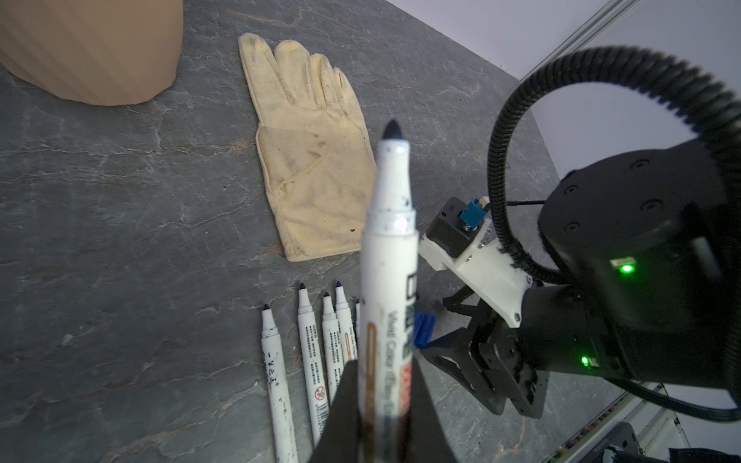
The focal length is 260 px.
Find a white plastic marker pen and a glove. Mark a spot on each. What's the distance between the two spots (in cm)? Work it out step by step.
White plastic marker pen: pixel (389, 234), depth ~ 5.4 cm
Glove: pixel (317, 163), depth ~ 27.8 cm
Offset across the image ~ 9.2 cm
Depth offset = 27.8 - 5.4 = 22.4 cm
Distance = sqrt(offset across the image**2 + depth offset**2) = sqrt(9.2**2 + 22.4**2) = 24.2 cm
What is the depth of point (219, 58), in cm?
26.8
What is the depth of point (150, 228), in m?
0.191
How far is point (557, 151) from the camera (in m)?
0.686
